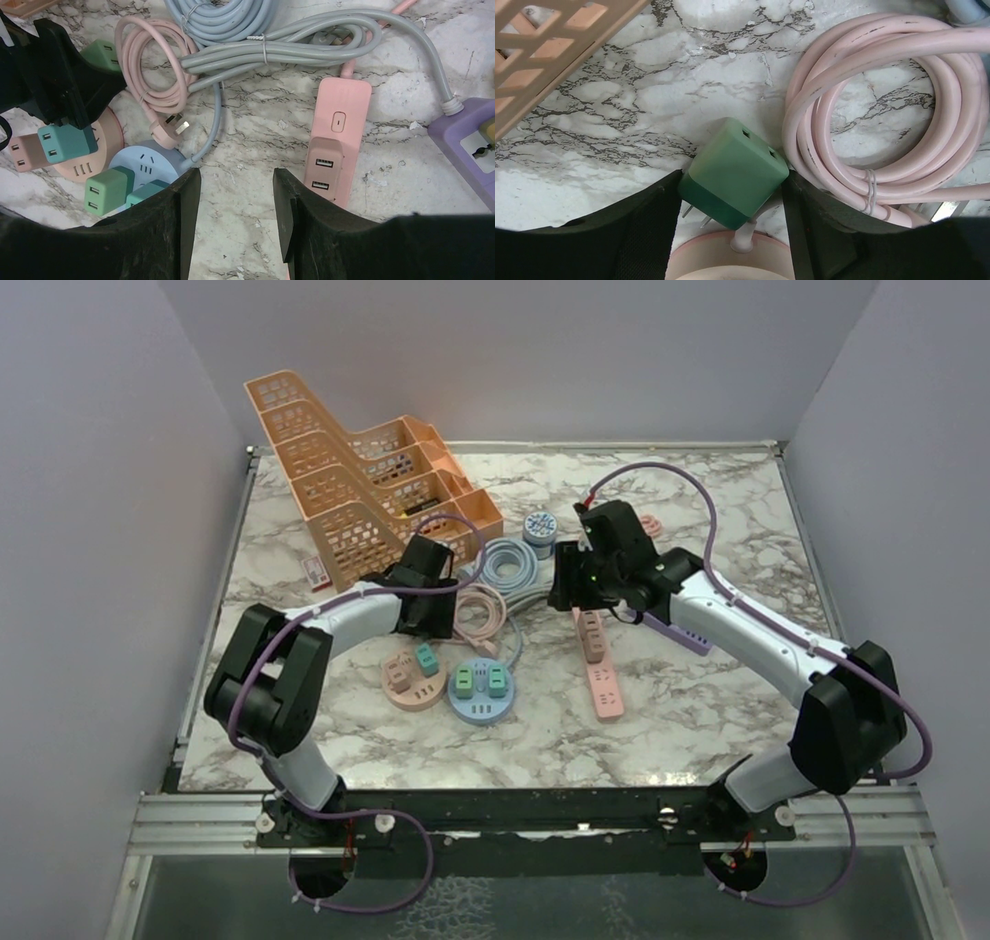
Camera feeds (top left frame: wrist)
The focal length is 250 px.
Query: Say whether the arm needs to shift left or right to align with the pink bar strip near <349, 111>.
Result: For the pink bar strip near <349, 111>, it's right.
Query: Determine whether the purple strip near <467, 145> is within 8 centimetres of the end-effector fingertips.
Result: Nope.
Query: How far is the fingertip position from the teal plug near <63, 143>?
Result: 22.3 centimetres from the fingertips.
